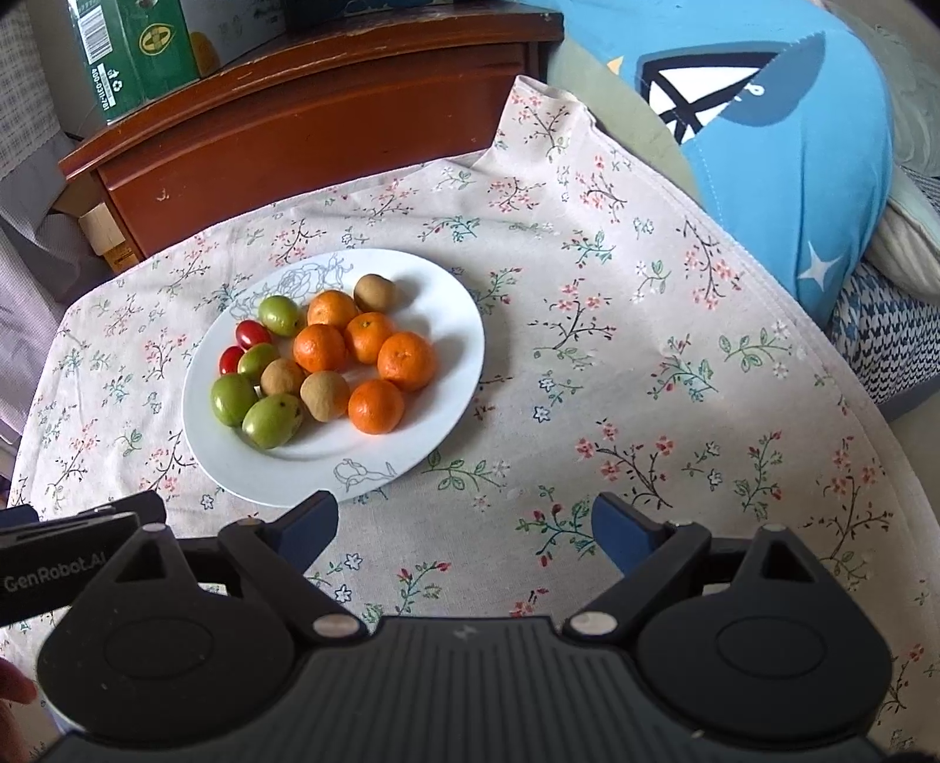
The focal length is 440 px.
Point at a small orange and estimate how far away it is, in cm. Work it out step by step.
Position in the image: (376, 404)
Opposite edges: (348, 407), (404, 407)
Apparent size = 404 - 348 = 56 px
True size: about 3.1 cm
Depth = focal length * true size / apparent size = 440 * 3.1 / 56 = 24.4 cm
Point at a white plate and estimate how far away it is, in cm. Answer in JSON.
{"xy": [331, 456], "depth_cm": 22.9}
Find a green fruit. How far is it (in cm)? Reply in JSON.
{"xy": [275, 417], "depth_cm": 22.5}
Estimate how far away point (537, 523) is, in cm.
20.7
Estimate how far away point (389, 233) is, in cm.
34.0
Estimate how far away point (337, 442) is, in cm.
23.6
